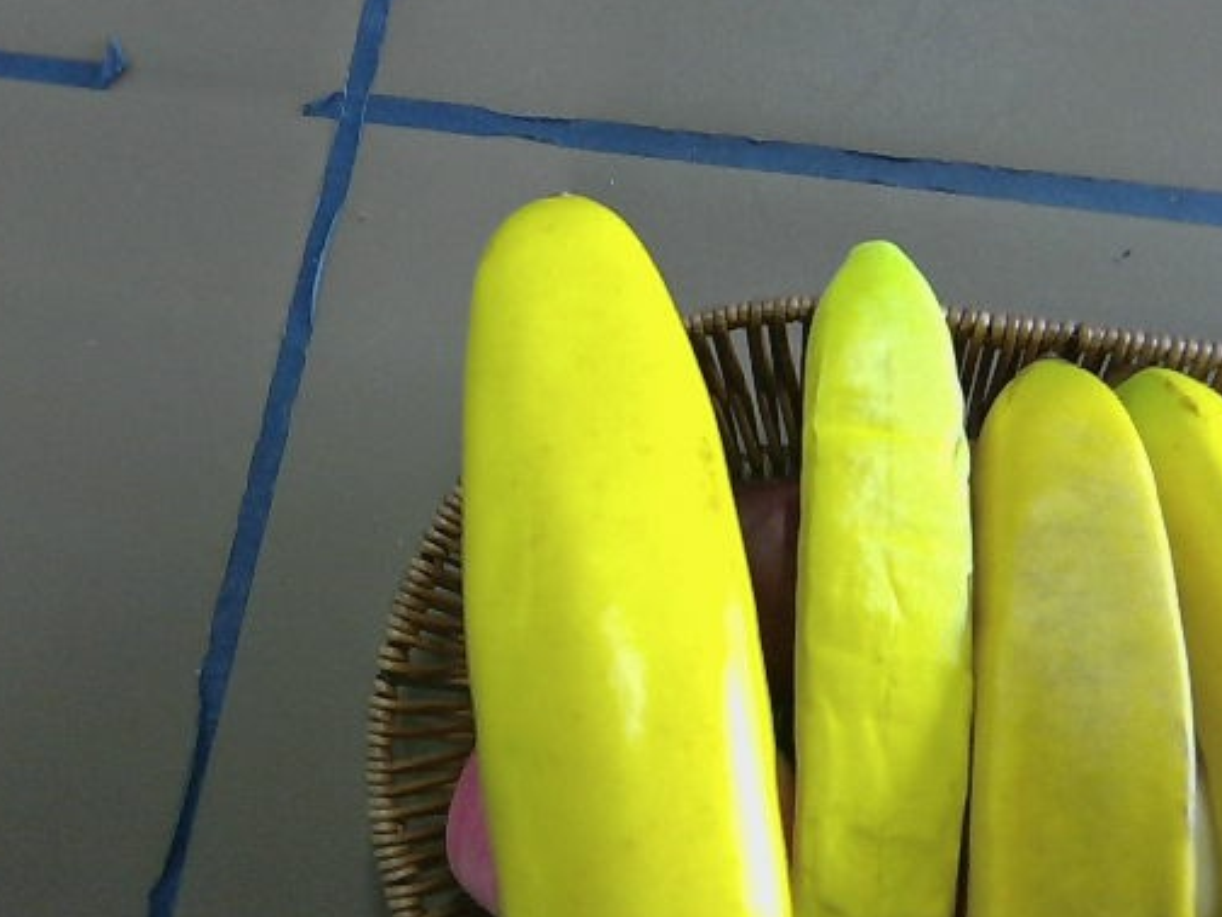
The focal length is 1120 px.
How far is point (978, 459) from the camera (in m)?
0.244
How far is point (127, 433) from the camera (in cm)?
37.0
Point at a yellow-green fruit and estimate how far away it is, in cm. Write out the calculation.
Pixel: (621, 697)
Opposite edges: (469, 630), (749, 598)
Span in pixels = √((749 - 469)² + (630 - 598)²) = 282 px
True span ≈ 3.8 cm
Distance from the camera = focal length · true span / span in pixels = 1120 · 3.8 / 282 = 15.1 cm
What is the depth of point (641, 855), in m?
0.134
